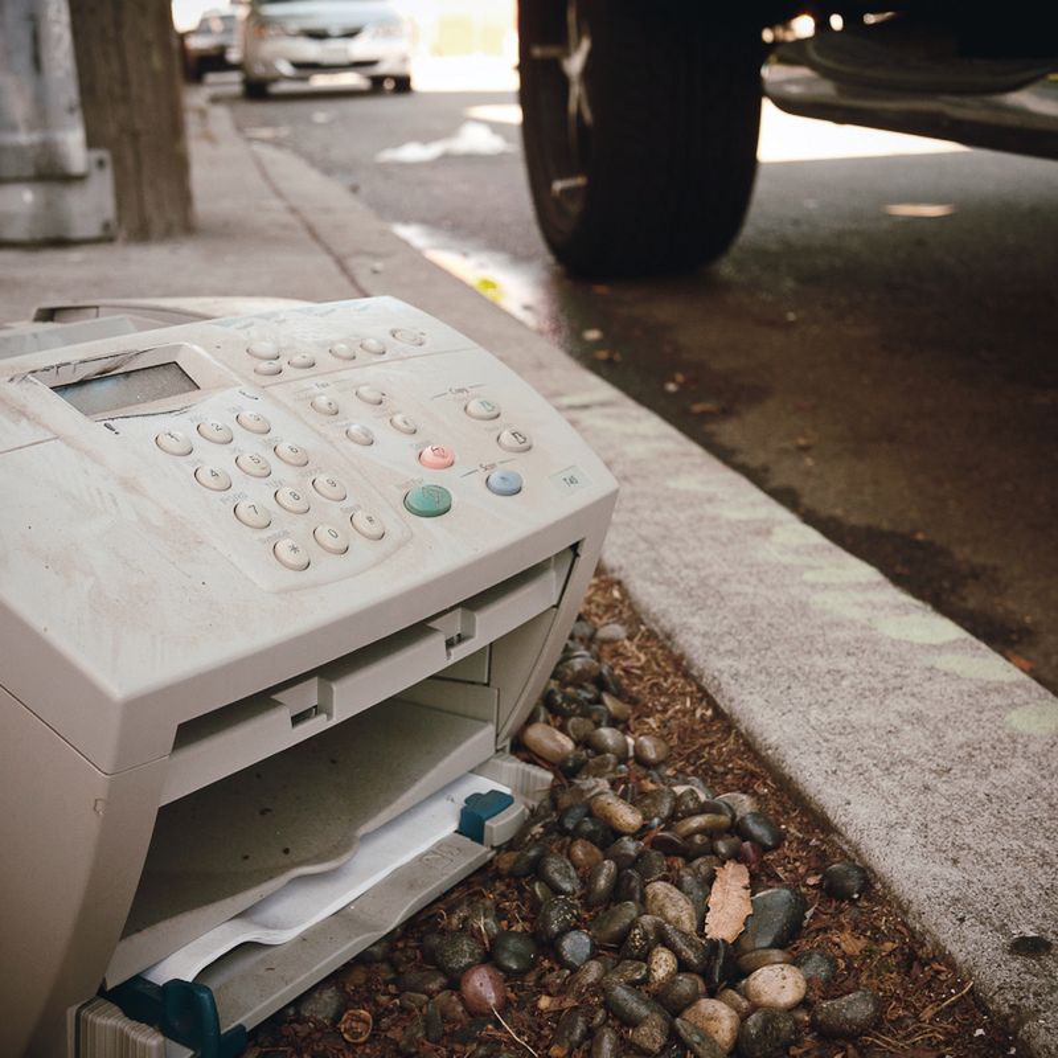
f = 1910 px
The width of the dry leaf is 23 millimeters.
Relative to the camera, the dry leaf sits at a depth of 998 millimeters.
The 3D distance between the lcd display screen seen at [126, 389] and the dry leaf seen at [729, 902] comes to 405 millimeters.
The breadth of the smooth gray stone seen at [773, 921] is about 30 millimeters.
